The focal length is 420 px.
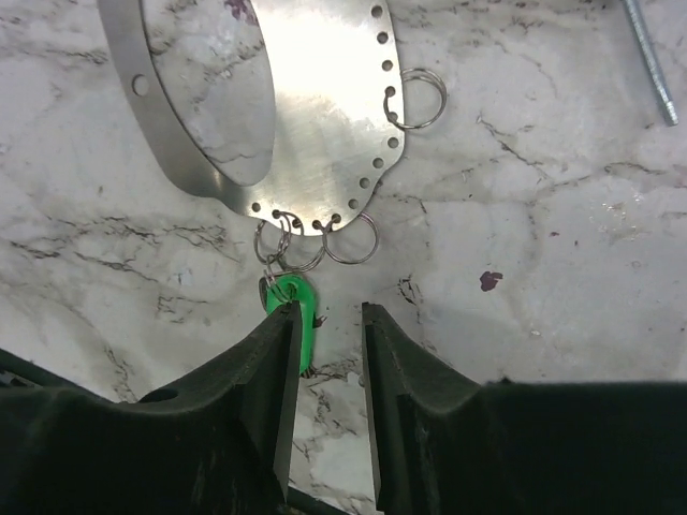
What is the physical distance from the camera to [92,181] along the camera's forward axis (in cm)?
20.2

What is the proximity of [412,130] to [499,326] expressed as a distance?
8.8 cm

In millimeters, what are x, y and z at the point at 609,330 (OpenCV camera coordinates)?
(105, 28, 167)

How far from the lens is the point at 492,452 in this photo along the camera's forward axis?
3.1 cm

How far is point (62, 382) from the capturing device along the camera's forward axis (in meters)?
0.237

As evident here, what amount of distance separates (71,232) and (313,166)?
0.436ft

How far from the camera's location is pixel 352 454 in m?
0.205

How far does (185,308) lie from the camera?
0.207 m

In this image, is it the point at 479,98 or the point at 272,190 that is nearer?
the point at 479,98

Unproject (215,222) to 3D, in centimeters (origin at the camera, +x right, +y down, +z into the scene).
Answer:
(-6.0, -1.7, 19.3)

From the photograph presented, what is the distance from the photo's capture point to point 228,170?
0.186 metres

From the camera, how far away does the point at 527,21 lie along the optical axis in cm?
14.9

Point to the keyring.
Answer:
[390, 106]

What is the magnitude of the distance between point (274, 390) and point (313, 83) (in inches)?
4.82

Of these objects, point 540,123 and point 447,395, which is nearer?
point 447,395

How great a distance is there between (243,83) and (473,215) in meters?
0.110

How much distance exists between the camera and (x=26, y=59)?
195 millimetres

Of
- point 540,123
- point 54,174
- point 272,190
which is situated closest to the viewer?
point 540,123
